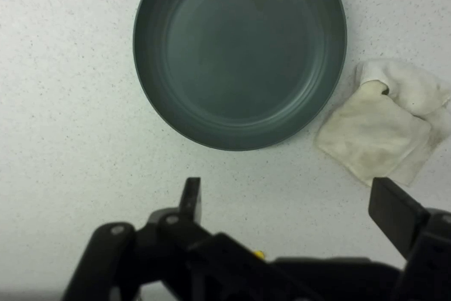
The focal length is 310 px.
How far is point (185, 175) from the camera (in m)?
0.480
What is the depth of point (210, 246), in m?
0.093
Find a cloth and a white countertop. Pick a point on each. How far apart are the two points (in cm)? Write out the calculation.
Cloth: pixel (375, 134), depth ≈ 44.0 cm
White countertop: pixel (54, 99), depth ≈ 43.4 cm
Offset across the image ≈ 44.9 cm
Depth offset = 44.0 − 43.4 = 0.6 cm
Total distance = √(offset across the image² + depth offset²) = √(44.9² + 0.6²) = 44.9 cm
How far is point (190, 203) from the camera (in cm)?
12.9
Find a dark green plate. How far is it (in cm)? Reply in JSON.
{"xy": [243, 61], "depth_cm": 40.6}
